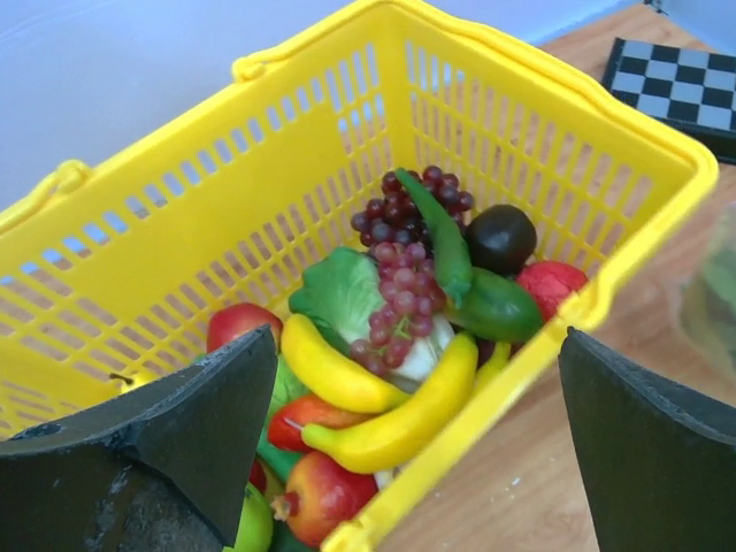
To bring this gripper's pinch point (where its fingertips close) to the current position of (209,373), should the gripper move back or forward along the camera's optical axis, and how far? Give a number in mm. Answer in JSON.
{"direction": "back", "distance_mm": 41}

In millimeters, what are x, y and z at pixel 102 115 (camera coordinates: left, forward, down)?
(283, 567, -173)

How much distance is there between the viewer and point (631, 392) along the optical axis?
94 mm

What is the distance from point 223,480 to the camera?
112 millimetres

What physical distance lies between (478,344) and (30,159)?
0.513 meters

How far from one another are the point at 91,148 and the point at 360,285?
364 millimetres

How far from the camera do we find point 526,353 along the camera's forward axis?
0.795ft

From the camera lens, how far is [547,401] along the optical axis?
0.454 meters

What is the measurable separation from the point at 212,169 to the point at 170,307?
0.425ft

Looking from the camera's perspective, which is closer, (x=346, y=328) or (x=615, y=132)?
(x=615, y=132)

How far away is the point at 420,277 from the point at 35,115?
1.425 feet

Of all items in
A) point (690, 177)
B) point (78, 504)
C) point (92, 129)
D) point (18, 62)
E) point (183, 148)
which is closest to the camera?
point (78, 504)

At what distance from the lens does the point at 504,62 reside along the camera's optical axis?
36.1cm

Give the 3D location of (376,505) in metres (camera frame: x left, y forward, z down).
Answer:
(-0.004, 0.219, 0.102)

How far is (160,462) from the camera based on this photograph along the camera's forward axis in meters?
0.086

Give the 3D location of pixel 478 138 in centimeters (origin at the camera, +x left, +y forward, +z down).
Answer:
(-9.9, 43.3, -12.2)

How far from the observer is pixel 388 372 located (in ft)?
1.325

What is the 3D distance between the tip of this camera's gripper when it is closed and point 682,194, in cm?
21.3

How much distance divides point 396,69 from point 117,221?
26.8 cm

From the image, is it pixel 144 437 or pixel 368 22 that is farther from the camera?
pixel 368 22

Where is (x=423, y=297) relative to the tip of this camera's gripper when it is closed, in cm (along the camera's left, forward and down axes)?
(-3.0, 25.0, -0.2)

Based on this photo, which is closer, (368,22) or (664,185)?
(664,185)

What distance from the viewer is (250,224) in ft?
1.514

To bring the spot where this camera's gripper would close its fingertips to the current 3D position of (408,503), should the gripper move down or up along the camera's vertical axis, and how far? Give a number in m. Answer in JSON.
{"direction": "down", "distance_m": 0.083}

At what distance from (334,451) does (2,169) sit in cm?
48.3

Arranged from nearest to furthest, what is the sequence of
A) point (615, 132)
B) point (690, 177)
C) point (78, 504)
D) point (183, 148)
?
1. point (78, 504)
2. point (690, 177)
3. point (615, 132)
4. point (183, 148)

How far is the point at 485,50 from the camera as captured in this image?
0.370 metres
